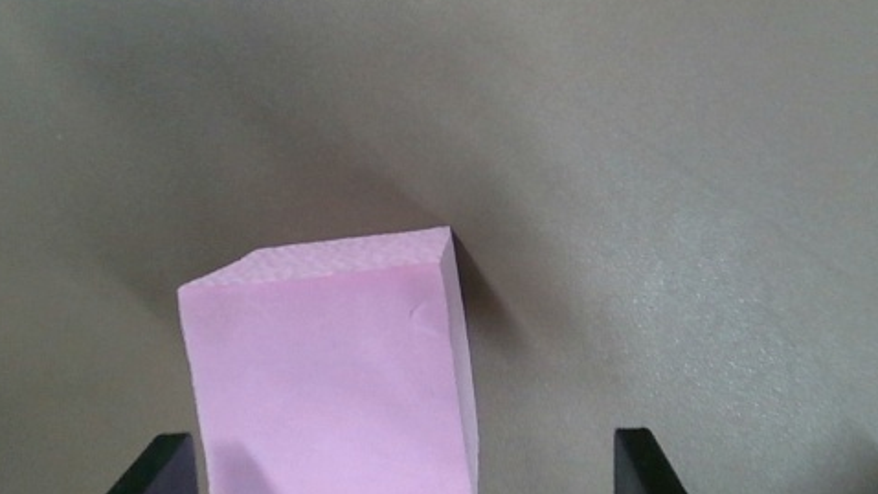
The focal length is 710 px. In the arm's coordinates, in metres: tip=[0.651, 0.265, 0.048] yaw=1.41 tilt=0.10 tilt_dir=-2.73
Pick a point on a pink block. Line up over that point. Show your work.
Pink block: pixel (329, 360)
Going straight down, the gripper lands at: (407, 439)
Gap right in the picture ≈ -0.016 m
Gap up in the picture ≈ 0.022 m
Picture right, in the arm's axes = (cos(yaw), sin(yaw)) = (cos(1.41), sin(1.41)) = (0.160, 0.987)
Picture up, in the arm's axes = (-sin(yaw), cos(yaw)) = (-0.987, 0.160)
Move = gap right × picture right + gap up × picture up = -0.016 × (0.160, 0.987) + 0.022 × (-0.987, 0.160) = (-0.024, -0.012) m
Target = tip + move = (0.651, 0.265) + (-0.024, -0.012) = (0.627, 0.253) m
Length of the move = √((-0.024)² + (-0.012)²) = 0.027 m
Lined up to begin with (within 0.02 m)? 0.027 ≥ 0.02, so no
